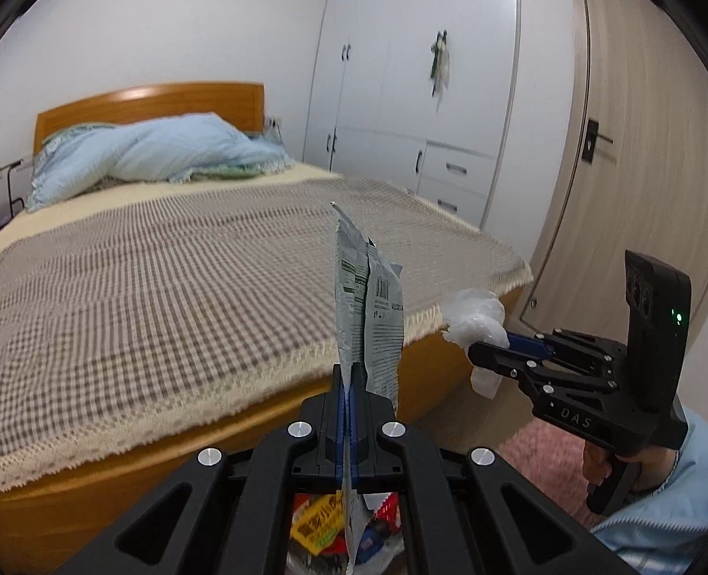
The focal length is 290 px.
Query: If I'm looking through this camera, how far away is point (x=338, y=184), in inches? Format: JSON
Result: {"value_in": 41}
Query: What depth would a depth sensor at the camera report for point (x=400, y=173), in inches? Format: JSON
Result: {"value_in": 63}
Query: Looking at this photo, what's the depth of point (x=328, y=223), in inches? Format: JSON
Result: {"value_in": 27}
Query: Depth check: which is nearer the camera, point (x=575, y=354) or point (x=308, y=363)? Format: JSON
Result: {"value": "point (x=575, y=354)"}
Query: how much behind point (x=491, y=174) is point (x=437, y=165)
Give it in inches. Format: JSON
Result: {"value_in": 8}
